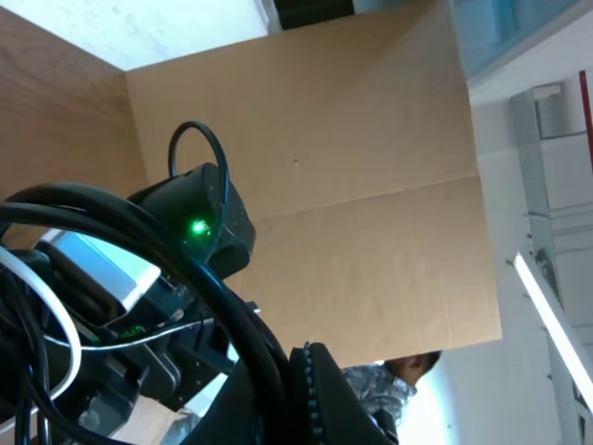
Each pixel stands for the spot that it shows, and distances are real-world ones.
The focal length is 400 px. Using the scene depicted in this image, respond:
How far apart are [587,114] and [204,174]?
147.96 inches

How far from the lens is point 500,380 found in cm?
370.8

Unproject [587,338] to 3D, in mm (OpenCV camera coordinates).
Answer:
(2421, 962, 3365)

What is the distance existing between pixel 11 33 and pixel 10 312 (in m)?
0.60

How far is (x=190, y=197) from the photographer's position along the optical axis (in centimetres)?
23.8

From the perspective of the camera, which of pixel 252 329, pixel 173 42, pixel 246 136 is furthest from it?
pixel 246 136

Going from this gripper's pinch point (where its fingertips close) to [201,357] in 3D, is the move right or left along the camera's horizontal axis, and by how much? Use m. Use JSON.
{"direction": "left", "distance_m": 0.061}

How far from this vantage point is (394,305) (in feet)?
3.24

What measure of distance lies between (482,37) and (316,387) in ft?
9.57

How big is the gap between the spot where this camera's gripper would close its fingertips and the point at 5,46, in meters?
0.70

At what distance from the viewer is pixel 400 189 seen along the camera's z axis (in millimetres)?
949

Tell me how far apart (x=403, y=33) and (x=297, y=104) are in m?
0.28

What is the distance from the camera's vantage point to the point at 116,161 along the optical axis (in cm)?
83.4

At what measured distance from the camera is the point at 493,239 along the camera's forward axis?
3.63m

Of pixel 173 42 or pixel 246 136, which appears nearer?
pixel 173 42

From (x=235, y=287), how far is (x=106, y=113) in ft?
1.60

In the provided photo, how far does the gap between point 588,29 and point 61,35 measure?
233.0 cm

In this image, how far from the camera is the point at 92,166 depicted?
0.74m

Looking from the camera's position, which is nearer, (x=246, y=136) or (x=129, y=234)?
(x=129, y=234)

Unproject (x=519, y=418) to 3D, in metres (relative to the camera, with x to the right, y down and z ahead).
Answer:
(2.066, 1.816, 3.731)

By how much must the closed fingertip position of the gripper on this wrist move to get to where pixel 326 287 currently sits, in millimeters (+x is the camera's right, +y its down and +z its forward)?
(77, 125, 890)

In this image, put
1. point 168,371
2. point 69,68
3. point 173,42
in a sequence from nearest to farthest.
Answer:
point 168,371
point 69,68
point 173,42

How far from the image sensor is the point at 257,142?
0.94 m

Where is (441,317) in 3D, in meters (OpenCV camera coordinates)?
(0.356, 0.232, 0.991)

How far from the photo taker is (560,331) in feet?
9.83

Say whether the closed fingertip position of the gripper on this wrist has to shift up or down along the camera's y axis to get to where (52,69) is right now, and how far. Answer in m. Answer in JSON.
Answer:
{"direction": "up", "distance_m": 0.295}

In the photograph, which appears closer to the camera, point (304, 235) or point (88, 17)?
point (88, 17)
